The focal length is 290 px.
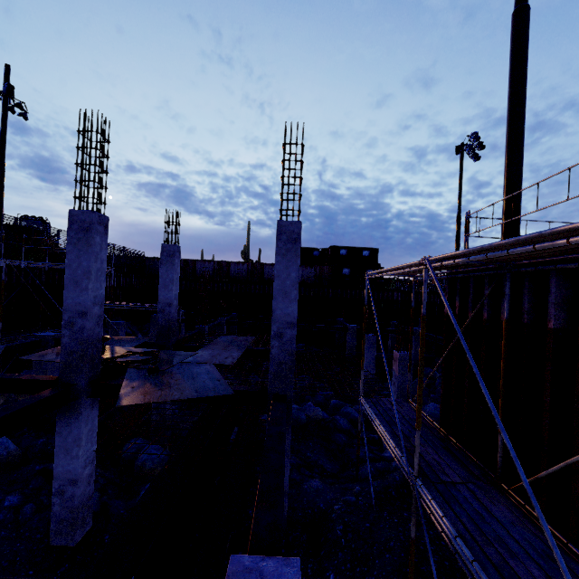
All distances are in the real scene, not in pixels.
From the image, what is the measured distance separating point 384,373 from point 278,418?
22499mm

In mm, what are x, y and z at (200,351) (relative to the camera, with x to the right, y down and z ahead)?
(-3335, 2320, 10836)

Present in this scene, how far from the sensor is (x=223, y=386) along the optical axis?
23.4ft

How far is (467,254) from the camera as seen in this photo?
4512 mm

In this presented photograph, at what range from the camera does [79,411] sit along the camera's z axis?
691 centimetres

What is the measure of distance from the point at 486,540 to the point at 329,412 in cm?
1213

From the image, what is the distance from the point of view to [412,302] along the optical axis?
9.19 meters

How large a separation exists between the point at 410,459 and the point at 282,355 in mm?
3368

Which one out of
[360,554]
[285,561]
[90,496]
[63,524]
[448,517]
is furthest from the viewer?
[90,496]

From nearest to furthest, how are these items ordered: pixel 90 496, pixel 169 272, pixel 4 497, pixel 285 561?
1. pixel 285 561
2. pixel 90 496
3. pixel 4 497
4. pixel 169 272

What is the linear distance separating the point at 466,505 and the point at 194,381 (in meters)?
6.08

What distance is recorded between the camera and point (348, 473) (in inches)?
384

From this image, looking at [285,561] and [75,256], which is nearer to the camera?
[285,561]

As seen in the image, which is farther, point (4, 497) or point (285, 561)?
point (4, 497)

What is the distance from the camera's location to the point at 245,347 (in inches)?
470

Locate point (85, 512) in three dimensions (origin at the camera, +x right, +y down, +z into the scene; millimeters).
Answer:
(-5084, 5558, 7215)

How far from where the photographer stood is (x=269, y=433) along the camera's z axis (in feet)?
16.3

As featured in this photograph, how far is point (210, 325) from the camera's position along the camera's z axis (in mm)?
18828

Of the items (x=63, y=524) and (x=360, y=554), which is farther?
(x=63, y=524)

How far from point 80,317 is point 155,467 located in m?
6.25

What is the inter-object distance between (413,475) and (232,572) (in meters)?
4.05

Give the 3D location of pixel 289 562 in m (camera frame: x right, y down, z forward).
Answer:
(0.00, 2.33, 2.47)

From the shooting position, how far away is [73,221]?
6.94m
